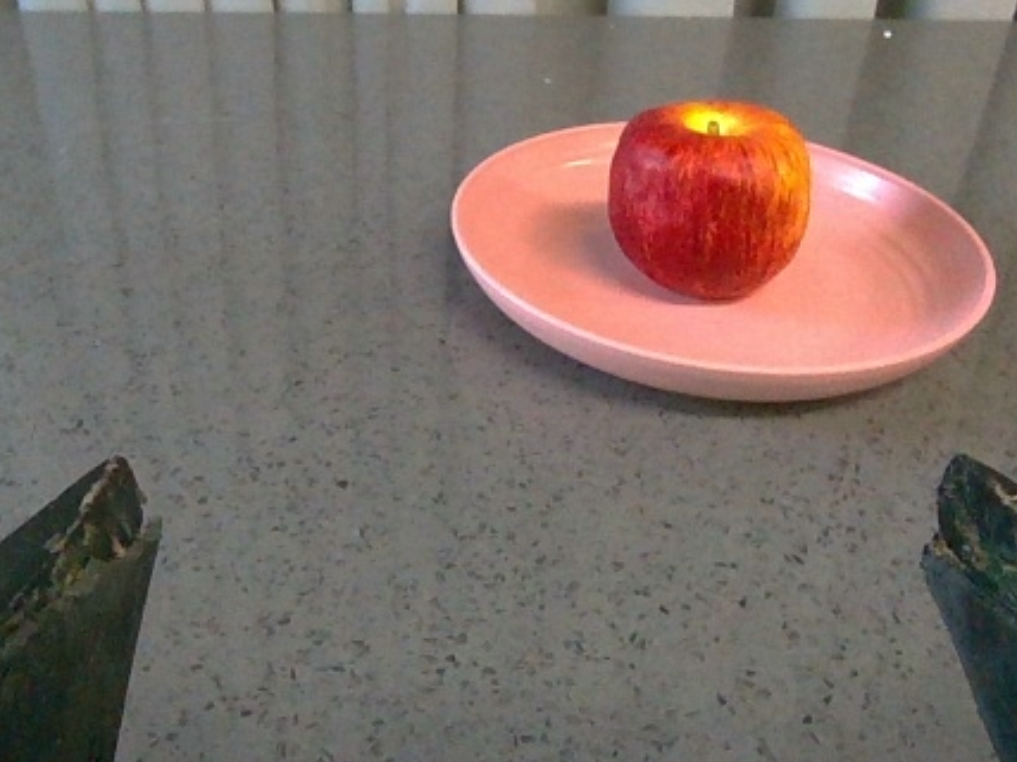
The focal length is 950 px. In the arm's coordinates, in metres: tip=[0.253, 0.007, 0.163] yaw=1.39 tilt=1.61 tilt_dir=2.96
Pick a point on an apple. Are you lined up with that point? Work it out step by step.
Apple: at (706, 196)
Going straight down, the gripper lands: below the image
Gap right in the image ≈ 0.081 m
Gap up in the image ≈ 0.208 m
Image right, in the arm's axes = (cos(yaw), sin(yaw)) = (cos(1.39), sin(1.39)) = (0.180, 0.984)
Image up, in the arm's axes = (-sin(yaw), cos(yaw)) = (-0.984, 0.180)
Move = gap right * image right + gap up * image up = 0.081 * (0.180, 0.984) + 0.208 * (-0.984, 0.180) = (-0.190, 0.117) m
Target = tip + move = (0.253, 0.007) + (-0.190, 0.117) = (0.063, 0.124) m
Distance to move = sqrt((-0.190)^2 + 0.117^2) = 0.223 m
Lined up (within 0.02 m)? 0.223 >= 0.02, so no
